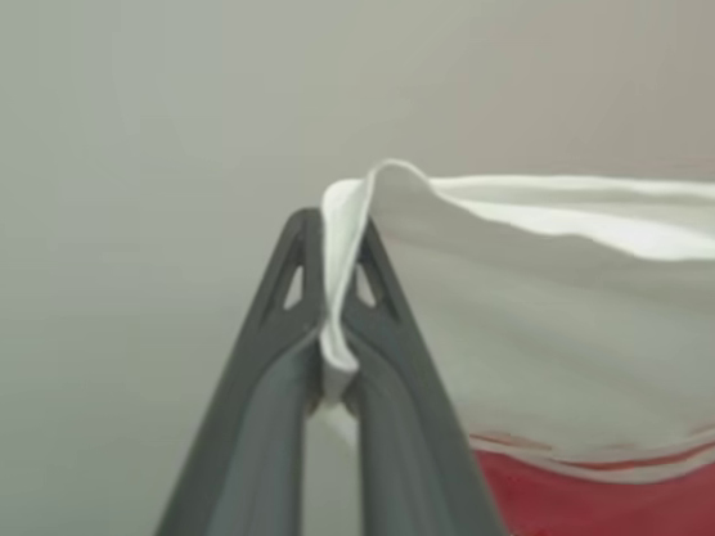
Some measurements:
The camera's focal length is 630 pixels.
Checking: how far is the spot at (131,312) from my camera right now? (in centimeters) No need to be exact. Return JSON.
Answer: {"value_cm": 35}
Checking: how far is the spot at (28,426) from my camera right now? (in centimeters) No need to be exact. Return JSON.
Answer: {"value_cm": 40}
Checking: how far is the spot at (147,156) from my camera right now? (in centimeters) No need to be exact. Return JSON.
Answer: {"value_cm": 30}
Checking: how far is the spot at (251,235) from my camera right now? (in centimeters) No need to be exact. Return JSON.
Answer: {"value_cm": 33}
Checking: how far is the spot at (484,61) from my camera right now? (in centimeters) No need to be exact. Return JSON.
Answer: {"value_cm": 28}
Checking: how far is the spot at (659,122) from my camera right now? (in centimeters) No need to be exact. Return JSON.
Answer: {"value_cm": 30}
